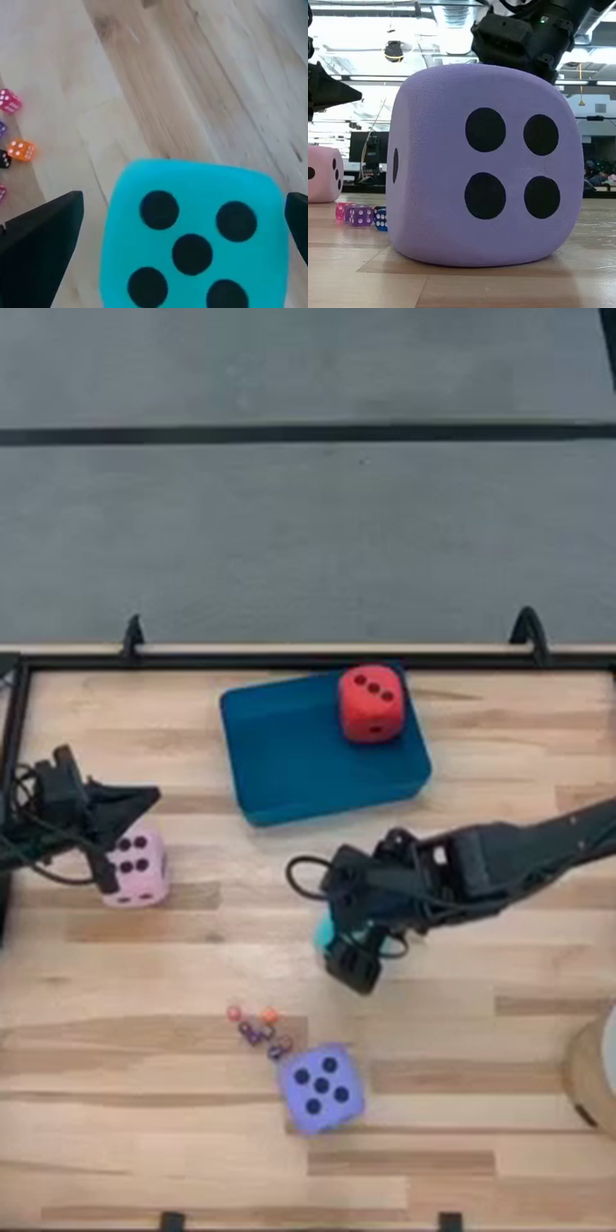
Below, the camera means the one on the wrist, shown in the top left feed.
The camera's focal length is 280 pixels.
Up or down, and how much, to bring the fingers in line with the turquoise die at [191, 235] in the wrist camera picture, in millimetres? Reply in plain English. Jog 17 mm down.
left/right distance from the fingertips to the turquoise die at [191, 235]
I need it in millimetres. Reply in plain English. Roughly 3 mm to the right.
